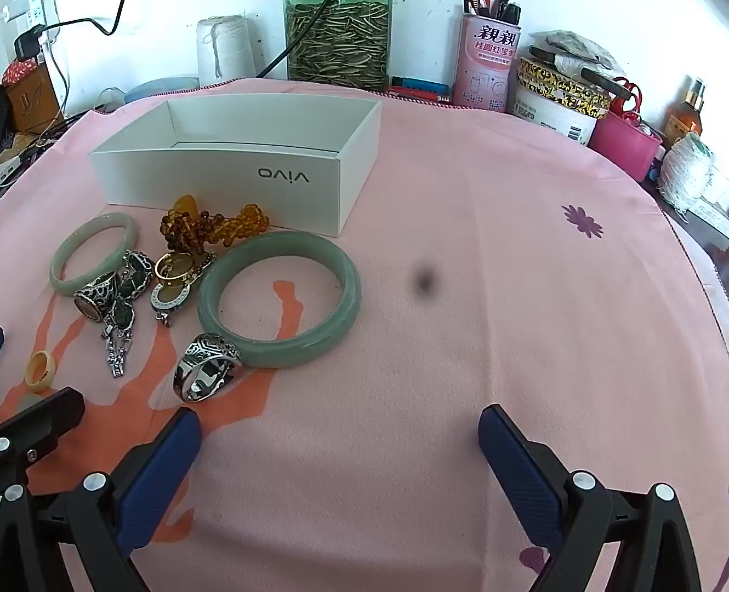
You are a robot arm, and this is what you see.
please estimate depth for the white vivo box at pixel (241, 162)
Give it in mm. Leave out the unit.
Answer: 148
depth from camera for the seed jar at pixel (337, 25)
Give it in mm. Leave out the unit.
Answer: 244
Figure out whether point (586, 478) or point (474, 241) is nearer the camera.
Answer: point (586, 478)
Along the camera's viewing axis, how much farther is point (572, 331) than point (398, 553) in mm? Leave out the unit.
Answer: 59
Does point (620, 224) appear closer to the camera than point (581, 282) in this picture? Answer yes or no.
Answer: No
